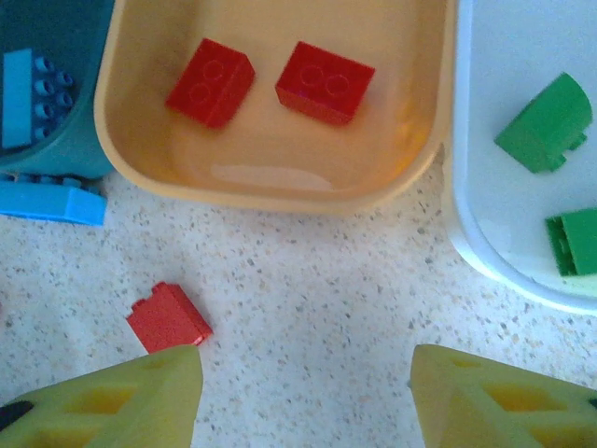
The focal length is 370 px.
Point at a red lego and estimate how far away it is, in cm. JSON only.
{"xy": [169, 318], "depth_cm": 20.5}
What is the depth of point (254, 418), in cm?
20.5
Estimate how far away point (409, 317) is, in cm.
20.1
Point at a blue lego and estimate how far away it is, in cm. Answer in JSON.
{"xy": [19, 89], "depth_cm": 22.2}
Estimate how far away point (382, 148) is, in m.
0.21
